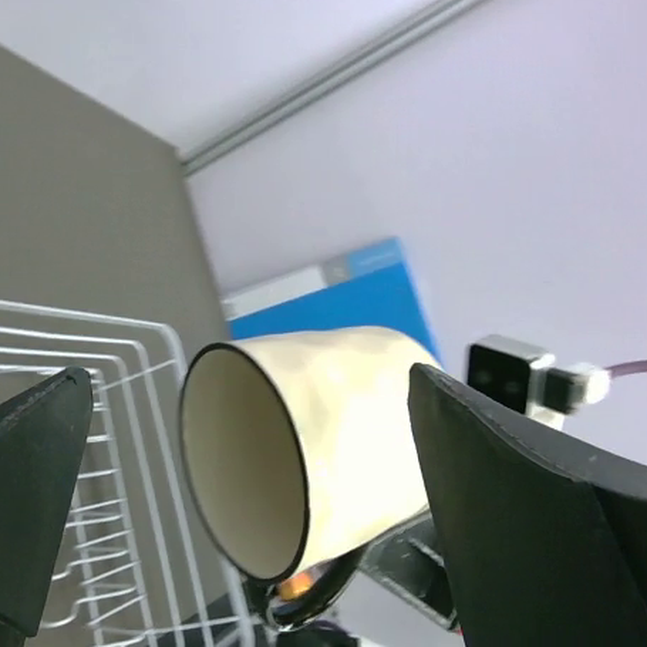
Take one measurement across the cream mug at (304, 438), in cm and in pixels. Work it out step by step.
Physical size ≈ 8.9 cm
Opposite edges: (295, 573), (312, 332)
Apparent size = √((312 - 295)² + (573 - 332)²) = 242 px
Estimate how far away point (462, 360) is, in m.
0.798
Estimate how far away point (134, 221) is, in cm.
78.9
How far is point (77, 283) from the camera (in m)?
0.635
